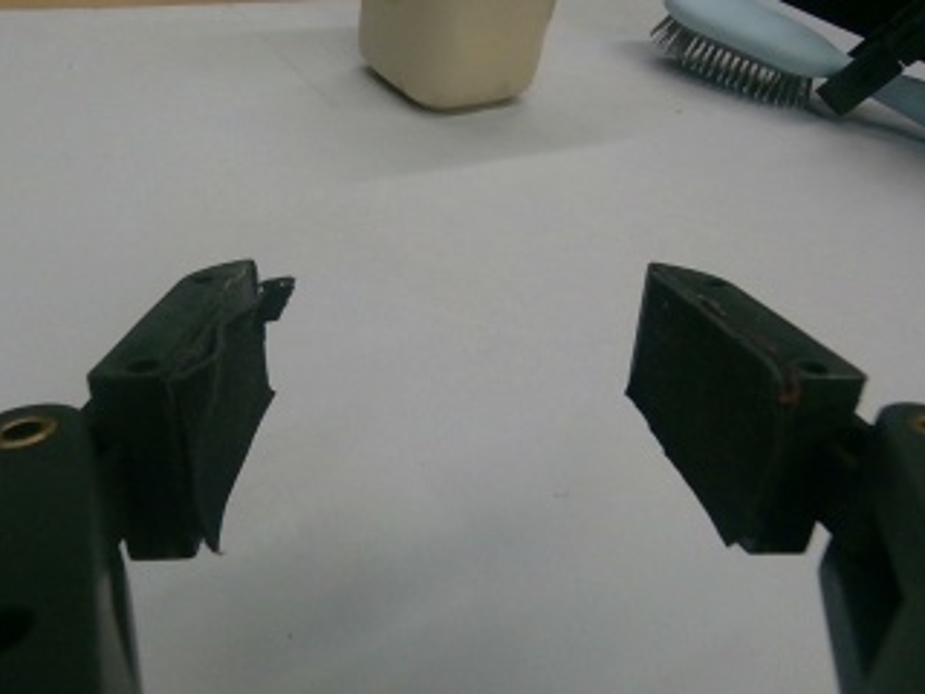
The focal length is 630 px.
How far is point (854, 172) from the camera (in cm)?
35.2
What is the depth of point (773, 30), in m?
0.397
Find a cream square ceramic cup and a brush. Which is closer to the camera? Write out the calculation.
Cream square ceramic cup: at (452, 50), depth ≈ 29.9 cm
Brush: at (732, 39), depth ≈ 39.8 cm
Depths: 29.9 < 39.8
Answer: cream square ceramic cup
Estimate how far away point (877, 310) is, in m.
0.254
